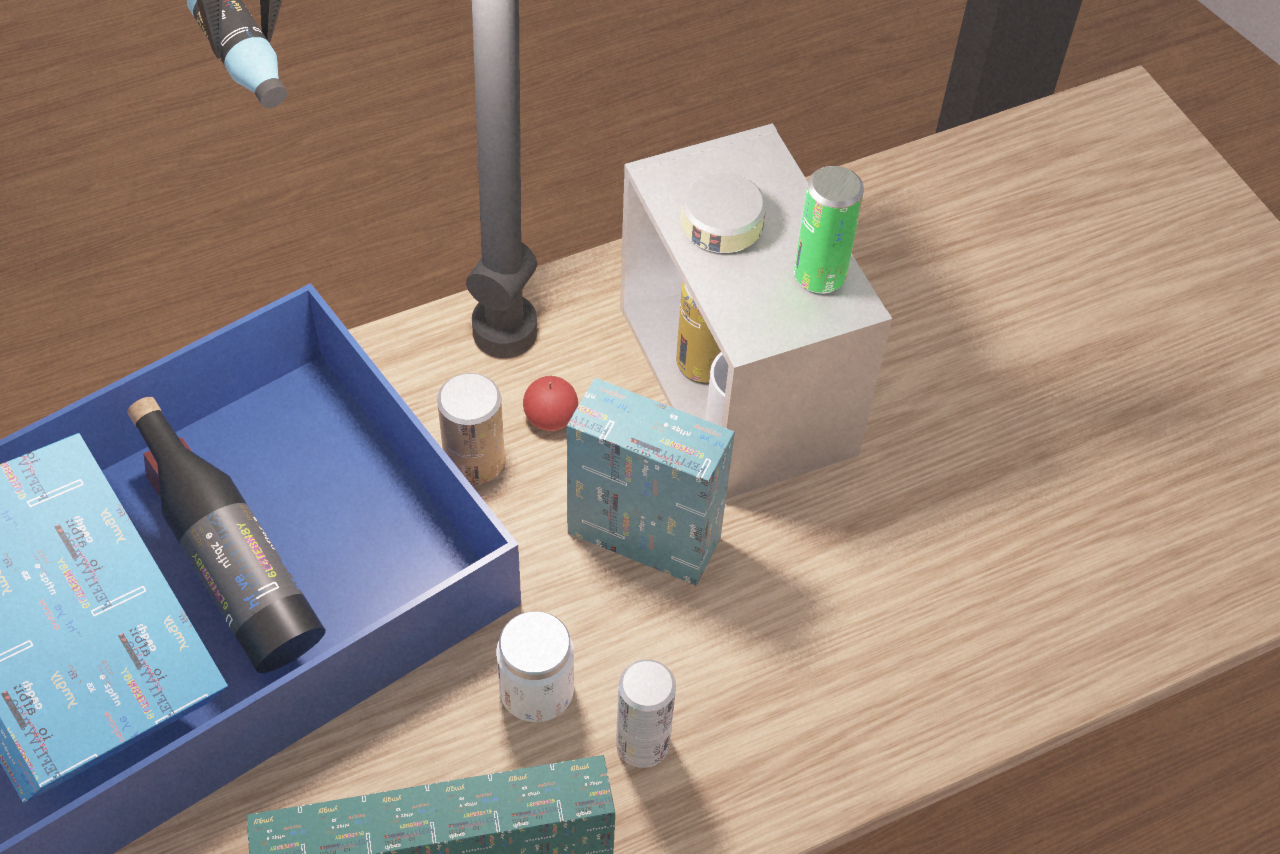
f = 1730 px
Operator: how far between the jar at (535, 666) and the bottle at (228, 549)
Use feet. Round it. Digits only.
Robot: 1
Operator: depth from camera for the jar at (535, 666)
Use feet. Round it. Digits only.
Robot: 5
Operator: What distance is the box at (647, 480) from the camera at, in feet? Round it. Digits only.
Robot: 6
